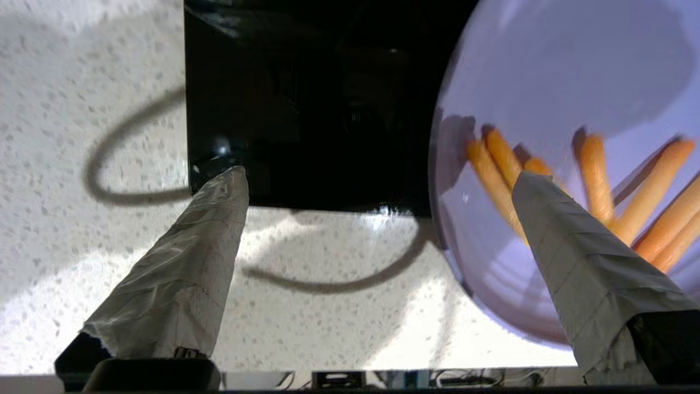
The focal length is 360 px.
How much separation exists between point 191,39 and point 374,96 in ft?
0.254

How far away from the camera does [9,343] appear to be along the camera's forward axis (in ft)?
0.563

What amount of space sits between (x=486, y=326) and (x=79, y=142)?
0.227 metres

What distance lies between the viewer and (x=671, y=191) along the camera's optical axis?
7.41 inches

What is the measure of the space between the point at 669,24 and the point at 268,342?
253mm

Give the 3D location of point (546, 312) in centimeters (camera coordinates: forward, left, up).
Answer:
(18.6, -10.2, -5.8)

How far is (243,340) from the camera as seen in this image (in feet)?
0.609

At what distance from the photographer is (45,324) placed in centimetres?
17.1

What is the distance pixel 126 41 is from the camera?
0.135 metres

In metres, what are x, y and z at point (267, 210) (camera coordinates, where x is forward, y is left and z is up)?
(0.166, 0.039, -0.004)

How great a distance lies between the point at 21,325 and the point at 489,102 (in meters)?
0.247

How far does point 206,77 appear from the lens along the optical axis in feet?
0.471

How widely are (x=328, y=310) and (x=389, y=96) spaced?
0.371ft

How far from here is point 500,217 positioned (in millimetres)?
182

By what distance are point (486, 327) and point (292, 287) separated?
0.119 metres

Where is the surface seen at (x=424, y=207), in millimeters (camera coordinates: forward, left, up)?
(179, -37, -3)

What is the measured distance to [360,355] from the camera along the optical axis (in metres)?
0.201

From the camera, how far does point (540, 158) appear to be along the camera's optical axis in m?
0.181
